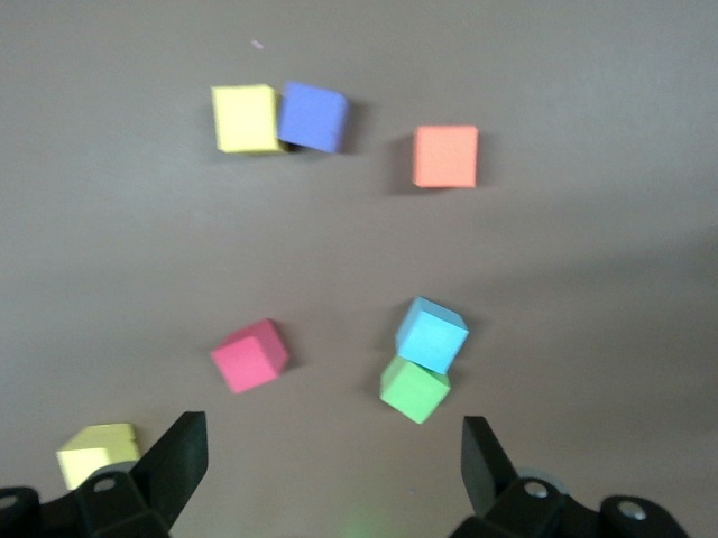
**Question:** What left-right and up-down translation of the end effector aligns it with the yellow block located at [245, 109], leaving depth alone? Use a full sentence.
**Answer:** To center the yellow block located at [245, 109] on the tool axis, the gripper moves 11.1 centimetres left and 20.6 centimetres up.

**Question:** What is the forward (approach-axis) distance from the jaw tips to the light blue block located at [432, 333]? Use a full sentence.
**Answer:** The along-axis distance from the fingertips to the light blue block located at [432, 333] works out to 32.5 centimetres.

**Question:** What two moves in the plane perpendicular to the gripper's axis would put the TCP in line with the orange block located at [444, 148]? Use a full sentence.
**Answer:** To line the gripper up with the orange block located at [444, 148] in its own frame, it should move 9.4 centimetres right and 16.5 centimetres up.

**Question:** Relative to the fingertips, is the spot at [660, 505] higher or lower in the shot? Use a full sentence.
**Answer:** The spot at [660, 505] is lower in the shot.

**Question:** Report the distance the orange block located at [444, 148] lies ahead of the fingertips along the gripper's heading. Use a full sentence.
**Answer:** In the gripper's forward direction, the gap from the tips to the orange block located at [444, 148] measures 29.4 centimetres.

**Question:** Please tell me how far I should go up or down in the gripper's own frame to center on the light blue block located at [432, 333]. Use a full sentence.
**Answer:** For the arm to point straight at the light blue block located at [432, 333], its up/down shift in the gripper's frame is 3.4 centimetres down.

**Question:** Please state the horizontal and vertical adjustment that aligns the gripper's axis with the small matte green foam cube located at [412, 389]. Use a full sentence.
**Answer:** The alignment correction needed for the small matte green foam cube located at [412, 389] in the gripper frame is 6.7 centimetres right and 10.2 centimetres down.

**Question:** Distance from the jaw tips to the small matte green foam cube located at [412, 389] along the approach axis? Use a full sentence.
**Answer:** Only counting the approach direction, the small matte green foam cube located at [412, 389] is forward of the fingertip plane by 33.3 centimetres.

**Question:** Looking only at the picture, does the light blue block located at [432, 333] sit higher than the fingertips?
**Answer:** Yes.

